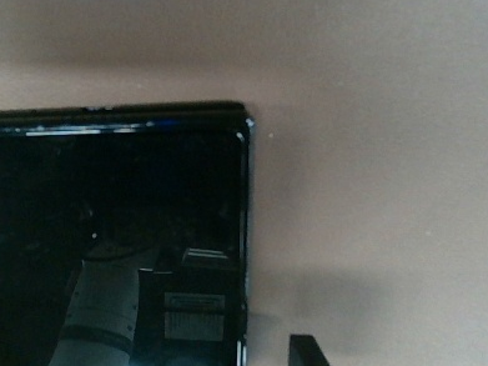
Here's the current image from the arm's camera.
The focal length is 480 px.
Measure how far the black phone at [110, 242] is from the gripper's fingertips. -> roughly 58 millimetres
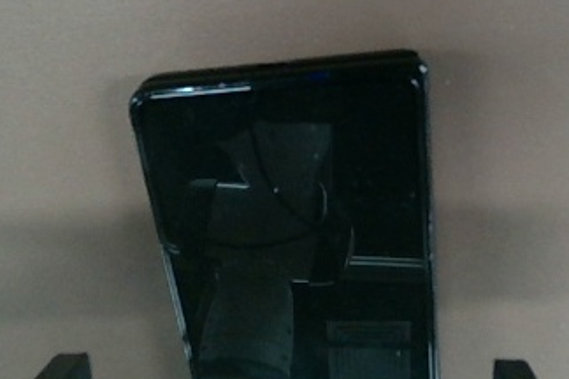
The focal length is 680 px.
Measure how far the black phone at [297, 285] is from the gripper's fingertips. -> roughly 26 millimetres
